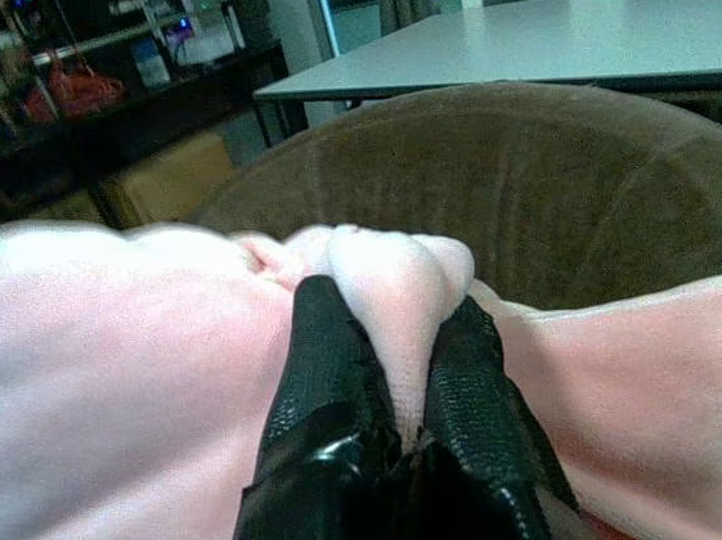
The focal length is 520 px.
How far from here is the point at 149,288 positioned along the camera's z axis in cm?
10.3

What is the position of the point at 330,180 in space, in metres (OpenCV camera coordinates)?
(-0.046, -0.134, 0.780)

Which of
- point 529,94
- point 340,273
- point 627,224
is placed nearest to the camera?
point 340,273

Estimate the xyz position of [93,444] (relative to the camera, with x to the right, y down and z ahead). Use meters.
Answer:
(-0.048, 0.031, 0.093)

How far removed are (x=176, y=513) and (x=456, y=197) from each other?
613mm

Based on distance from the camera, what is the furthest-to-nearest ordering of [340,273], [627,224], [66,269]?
[627,224]
[66,269]
[340,273]

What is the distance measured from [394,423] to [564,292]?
553 millimetres

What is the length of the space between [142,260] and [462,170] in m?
0.597

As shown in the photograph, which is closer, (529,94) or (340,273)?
(340,273)

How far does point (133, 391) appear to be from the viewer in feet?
0.308

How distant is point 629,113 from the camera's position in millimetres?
557

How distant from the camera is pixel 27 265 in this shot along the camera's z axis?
0.098m

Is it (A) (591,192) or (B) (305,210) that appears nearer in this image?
(A) (591,192)

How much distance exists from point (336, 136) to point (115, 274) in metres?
0.717

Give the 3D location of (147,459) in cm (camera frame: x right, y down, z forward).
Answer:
(-3.9, 3.5, 9.4)

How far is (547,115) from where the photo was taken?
609 mm

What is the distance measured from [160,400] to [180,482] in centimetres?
1.5

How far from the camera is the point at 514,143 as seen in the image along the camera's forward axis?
62.4 centimetres

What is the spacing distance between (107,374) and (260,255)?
41 millimetres

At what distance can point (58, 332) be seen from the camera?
0.095m

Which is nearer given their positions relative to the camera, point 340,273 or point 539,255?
point 340,273

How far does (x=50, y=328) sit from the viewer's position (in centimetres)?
9.5

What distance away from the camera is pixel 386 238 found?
8.0 cm
